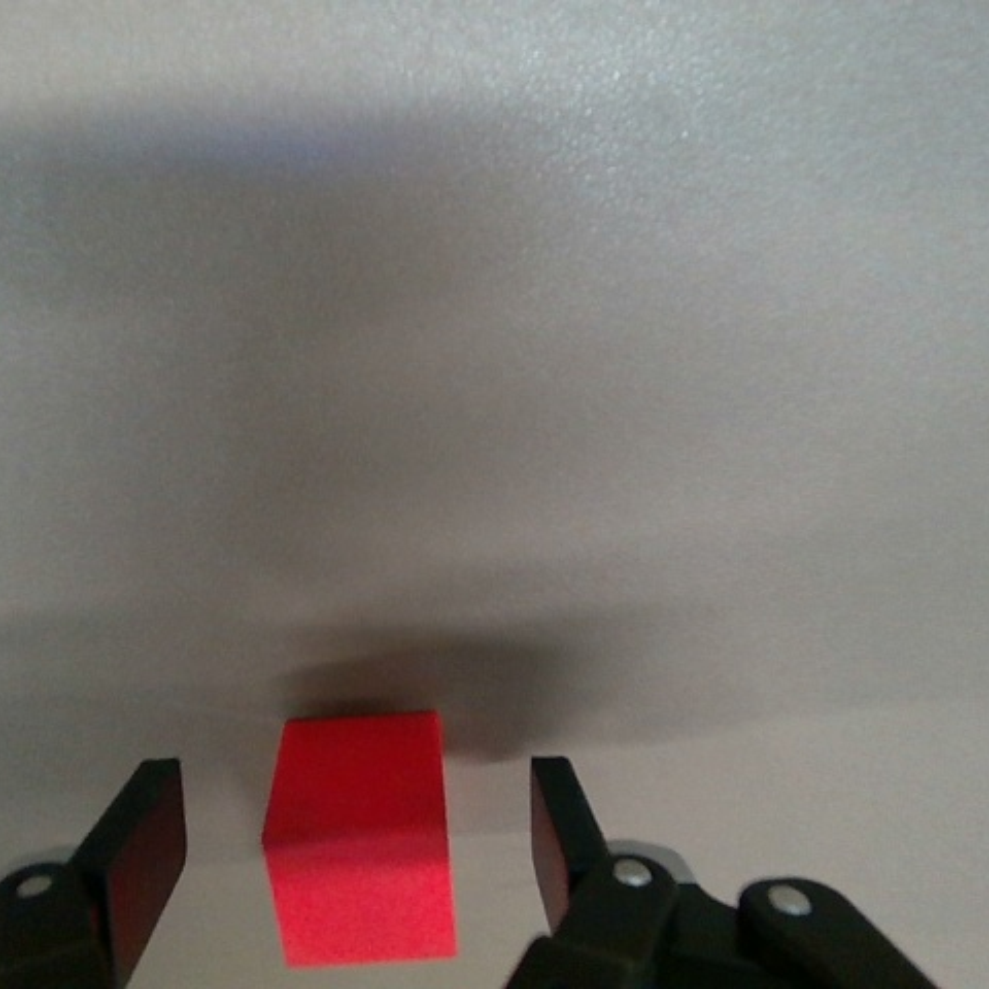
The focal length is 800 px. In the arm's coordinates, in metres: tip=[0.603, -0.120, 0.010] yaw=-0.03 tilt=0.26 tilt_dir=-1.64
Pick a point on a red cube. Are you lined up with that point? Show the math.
Red cube: at (357, 864)
Going straight down, the gripper lands at: (356, 787)
Gap right in the image ≈ 0.001 m
Gap up in the image ≈ -0.004 m
Image right, in the arm's axes = (cos(yaw), sin(yaw)) = (cos(-0.03), sin(-0.03)) = (1.000, -0.030)
Image up, in the arm's axes = (-sin(yaw), cos(yaw)) = (0.030, 1.000)
Move = gap right * image right + gap up * image up = 0.001 * (1.000, -0.030) + (-0.004) * (0.030, 1.000) = (0.001, -0.004) m
New position = tip + move = (0.603, -0.120) + (0.001, -0.004) = (0.604, -0.124) m
Length of the move = sqrt(0.001^2 + (-0.004)^2) = 0.004 m
Lined up (within 0.02 m)? 0.004 < 0.02, so yes
